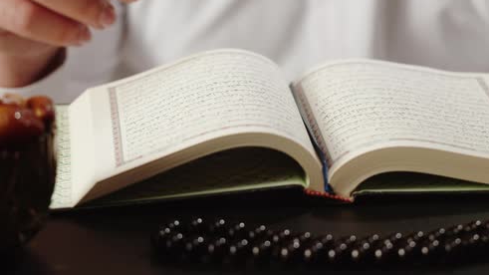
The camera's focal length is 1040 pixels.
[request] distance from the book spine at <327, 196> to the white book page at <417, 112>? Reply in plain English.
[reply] Straight line: 8.4 centimetres.
